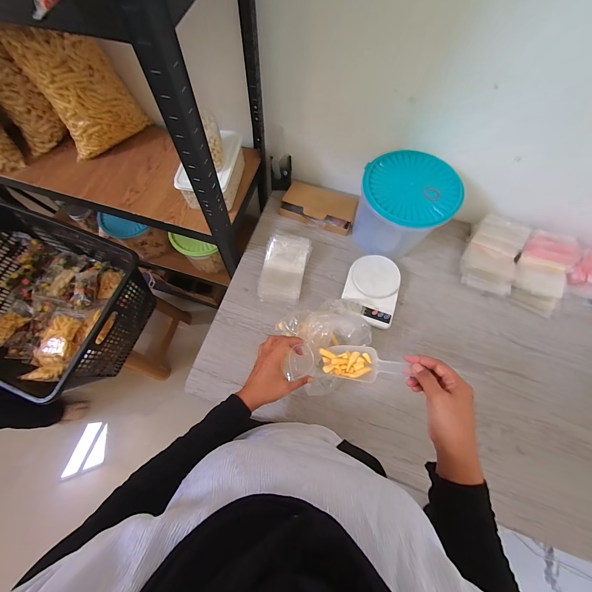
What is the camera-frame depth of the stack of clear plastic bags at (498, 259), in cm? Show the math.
Opposite edges: (504, 218), (479, 290)
Actual size across the line of sight ~ 18.8 cm
Size in the image = sqrt((504 - 479)**2 + (290 - 218)**2) = 76 px
Focal length ~ 280 px
Distance = focal length * actual size / size in the image = 280 * 18.8 / 76 = 69.3 cm
